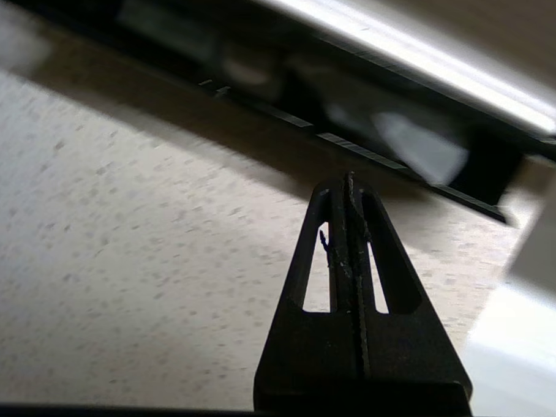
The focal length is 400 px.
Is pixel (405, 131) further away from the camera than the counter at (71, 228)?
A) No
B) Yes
A) No
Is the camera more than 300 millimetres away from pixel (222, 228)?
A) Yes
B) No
B) No
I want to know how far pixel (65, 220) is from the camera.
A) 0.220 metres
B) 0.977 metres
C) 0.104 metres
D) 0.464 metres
A) 0.220 metres
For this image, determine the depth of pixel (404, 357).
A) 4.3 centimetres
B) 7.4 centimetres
B) 7.4 centimetres
